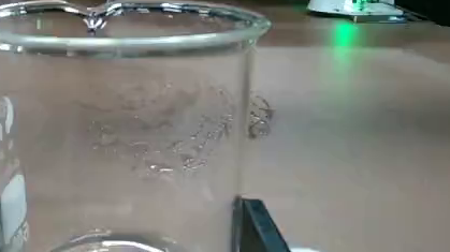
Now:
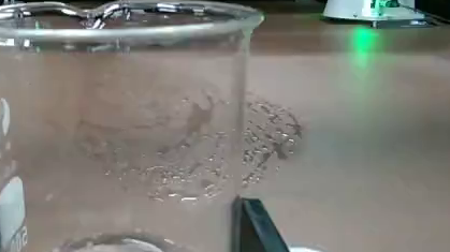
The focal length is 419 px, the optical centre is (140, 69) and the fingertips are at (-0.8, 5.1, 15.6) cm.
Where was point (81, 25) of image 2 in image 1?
[83, 23]
